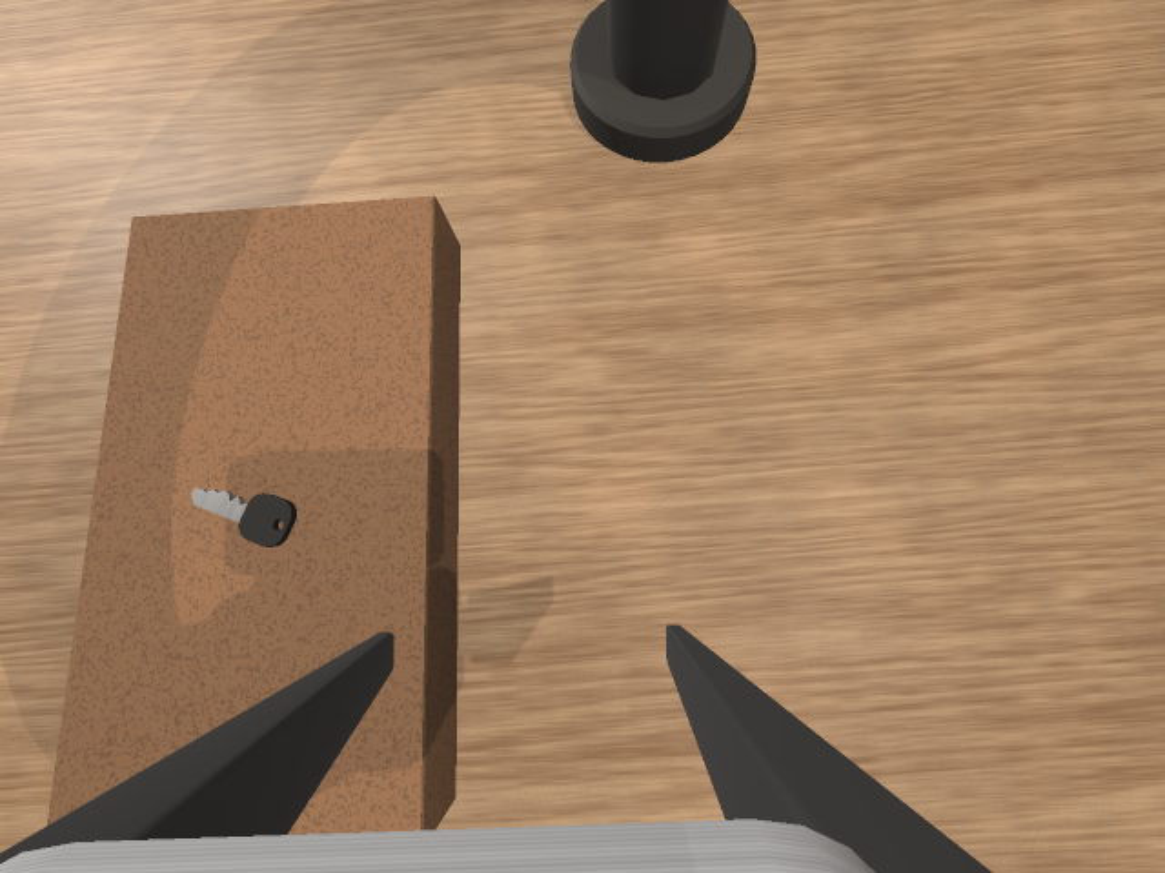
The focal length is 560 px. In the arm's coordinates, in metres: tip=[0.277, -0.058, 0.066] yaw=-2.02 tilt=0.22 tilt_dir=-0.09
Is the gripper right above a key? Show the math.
Key: at (252, 513)
Going straight down, the gripper lands at: (568, 602)
Error right in the image ≈ -0.115 m
Error up in the image ≈ 0.038 m
Image right, in the arm's axes = (cos(yaw), sin(yaw)) = (cos(-2.02), sin(-2.02)) = (-0.434, -0.901)
Image up, in the arm's axes = (-sin(yaw), cos(yaw)) = (0.901, -0.434)
Move = error right * image right + error up * image up = -0.115 * (-0.434, -0.901) + 0.038 * (0.901, -0.434) = (0.084, 0.087) m
Target = tip + move = (0.277, -0.058) + (0.084, 0.087) = (0.361, 0.029) m
Distance to move = sqrt(0.084^2 + 0.087^2) = 0.121 m
Lined up (within 0.02 m)? 0.121 >= 0.02, so no
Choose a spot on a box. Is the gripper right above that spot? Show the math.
Box: at (314, 421)
Going straight down, the gripper lands at: (568, 602)
Error right in the image ≈ -0.096 m
Error up in the image ≈ 0.074 m
Image right, in the arm's axes = (cos(yaw), sin(yaw)) = (cos(-2.02), sin(-2.02)) = (-0.434, -0.901)
Image up, in the arm's axes = (-sin(yaw), cos(yaw)) = (0.901, -0.434)
Move = error right * image right + error up * image up = -0.096 * (-0.434, -0.901) + 0.074 * (0.901, -0.434) = (0.108, 0.054) m
Target = tip + move = (0.277, -0.058) + (0.108, 0.054) = (0.385, -0.004) m
Distance to move = sqrt(0.108^2 + 0.054^2) = 0.121 m
Lined up (within 0.02 m)? 0.121 >= 0.02, so no
